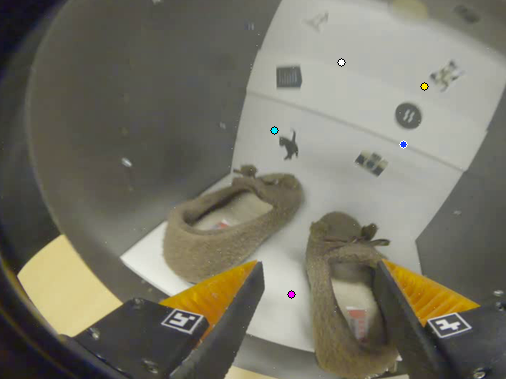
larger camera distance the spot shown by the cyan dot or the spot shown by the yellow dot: spot shown by the cyan dot
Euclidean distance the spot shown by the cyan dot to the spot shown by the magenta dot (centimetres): 27
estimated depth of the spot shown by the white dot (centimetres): 25
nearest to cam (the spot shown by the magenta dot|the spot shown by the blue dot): spot shown by the magenta dot
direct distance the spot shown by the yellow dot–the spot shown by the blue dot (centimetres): 10
